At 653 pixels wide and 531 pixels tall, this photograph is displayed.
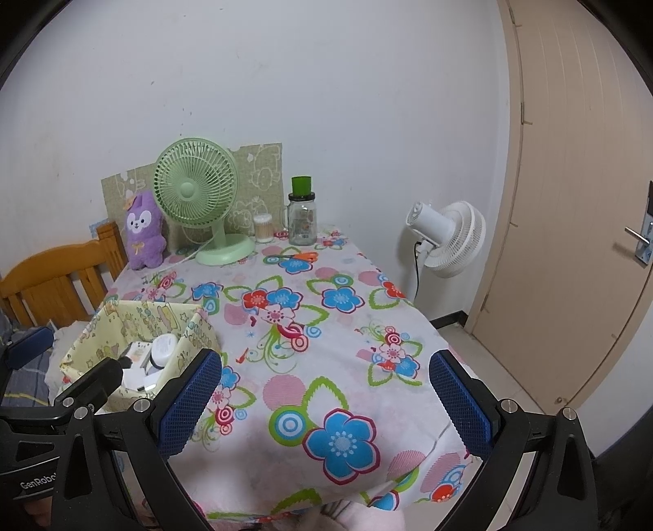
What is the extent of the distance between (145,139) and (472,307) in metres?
1.717

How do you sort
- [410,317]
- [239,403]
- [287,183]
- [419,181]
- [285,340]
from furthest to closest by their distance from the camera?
[419,181] > [287,183] > [410,317] > [285,340] > [239,403]

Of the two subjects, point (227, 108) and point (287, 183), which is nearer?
point (227, 108)

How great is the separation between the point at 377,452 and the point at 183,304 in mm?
310

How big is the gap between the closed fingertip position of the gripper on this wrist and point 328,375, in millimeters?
223

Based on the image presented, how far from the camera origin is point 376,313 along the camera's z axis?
443 mm

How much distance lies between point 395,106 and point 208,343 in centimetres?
86.4

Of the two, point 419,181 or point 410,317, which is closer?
point 410,317

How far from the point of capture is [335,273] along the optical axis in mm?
567

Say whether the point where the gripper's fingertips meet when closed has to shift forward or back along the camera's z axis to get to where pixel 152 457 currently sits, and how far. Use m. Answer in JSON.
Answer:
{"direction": "back", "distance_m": 0.087}

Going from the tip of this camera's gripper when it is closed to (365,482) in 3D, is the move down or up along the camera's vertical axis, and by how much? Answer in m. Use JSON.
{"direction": "down", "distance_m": 0.178}

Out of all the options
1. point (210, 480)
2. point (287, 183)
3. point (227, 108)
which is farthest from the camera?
point (287, 183)

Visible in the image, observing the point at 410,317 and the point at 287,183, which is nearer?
the point at 410,317

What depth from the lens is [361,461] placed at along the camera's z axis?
0.222 m

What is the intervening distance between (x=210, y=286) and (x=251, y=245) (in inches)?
7.71

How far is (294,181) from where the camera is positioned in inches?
24.19

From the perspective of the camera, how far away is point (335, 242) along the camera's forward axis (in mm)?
709

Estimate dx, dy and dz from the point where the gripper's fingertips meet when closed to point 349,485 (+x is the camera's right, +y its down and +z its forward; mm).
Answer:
(25, 179, 69)

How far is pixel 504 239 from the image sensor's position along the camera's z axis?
101.7 centimetres

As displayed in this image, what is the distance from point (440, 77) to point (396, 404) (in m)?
1.045

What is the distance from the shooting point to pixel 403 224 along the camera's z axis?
3.058 ft

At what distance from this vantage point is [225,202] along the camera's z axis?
0.512 metres

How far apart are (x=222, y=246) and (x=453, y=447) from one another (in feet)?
2.200

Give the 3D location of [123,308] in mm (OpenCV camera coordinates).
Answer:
(-321, 45, 304)

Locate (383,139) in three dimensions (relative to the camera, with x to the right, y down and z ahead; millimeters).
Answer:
(199, -472, 734)

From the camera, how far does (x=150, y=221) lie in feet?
1.857

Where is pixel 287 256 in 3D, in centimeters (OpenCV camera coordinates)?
(-9.3, -5.9, 63.5)
